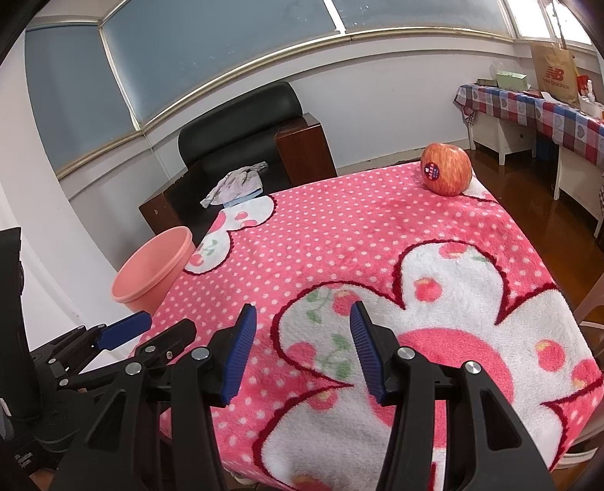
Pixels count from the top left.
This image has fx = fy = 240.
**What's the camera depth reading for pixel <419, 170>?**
Approximately 363 mm.

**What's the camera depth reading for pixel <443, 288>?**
Approximately 192 mm.

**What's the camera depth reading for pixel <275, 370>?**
Approximately 188 mm.

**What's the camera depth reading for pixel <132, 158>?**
Approximately 1252 mm.

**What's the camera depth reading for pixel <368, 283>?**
Approximately 236 mm.

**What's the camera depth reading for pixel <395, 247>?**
Approximately 261 mm.

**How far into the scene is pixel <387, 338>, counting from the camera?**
Close to 89 mm.

